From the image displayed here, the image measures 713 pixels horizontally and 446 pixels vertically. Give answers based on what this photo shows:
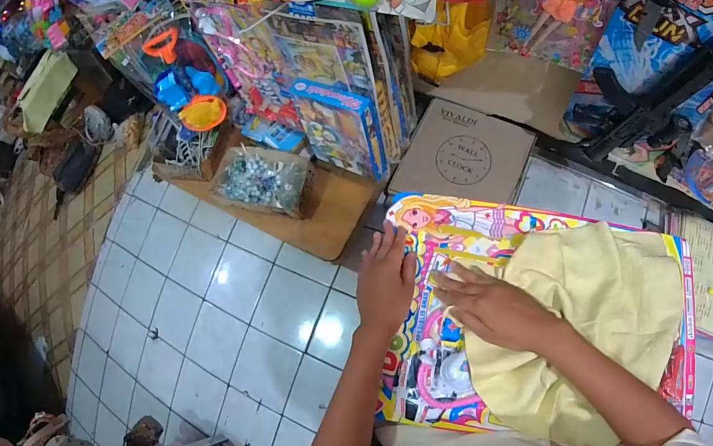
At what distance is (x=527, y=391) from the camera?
36.5 cm

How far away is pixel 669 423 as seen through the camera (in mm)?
243

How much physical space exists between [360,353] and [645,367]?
0.346 metres

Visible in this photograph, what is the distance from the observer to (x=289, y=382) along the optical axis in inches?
39.51

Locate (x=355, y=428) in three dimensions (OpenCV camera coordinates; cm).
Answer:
(-0.9, 21.4, 36.4)

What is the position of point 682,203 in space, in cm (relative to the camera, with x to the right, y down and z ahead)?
(101.2, -10.2, 88.5)

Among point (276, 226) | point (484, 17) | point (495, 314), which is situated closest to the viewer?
point (495, 314)

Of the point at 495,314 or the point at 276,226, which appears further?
the point at 276,226

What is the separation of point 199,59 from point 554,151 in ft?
3.297

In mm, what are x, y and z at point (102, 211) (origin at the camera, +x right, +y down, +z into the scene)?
(-1160, -96, 1442)

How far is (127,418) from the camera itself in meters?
1.092

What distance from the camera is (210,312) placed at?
113.4 cm

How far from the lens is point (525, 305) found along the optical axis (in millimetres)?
370

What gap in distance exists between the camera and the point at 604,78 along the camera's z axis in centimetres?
54.5

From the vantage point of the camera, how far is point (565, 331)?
1.103ft

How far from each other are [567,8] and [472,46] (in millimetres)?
275

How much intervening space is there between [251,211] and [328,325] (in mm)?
374

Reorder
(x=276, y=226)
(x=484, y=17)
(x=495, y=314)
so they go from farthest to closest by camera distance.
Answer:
(x=276, y=226) → (x=484, y=17) → (x=495, y=314)

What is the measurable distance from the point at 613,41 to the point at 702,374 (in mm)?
985

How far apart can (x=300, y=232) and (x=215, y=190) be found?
0.866ft

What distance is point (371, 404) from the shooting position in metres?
0.385
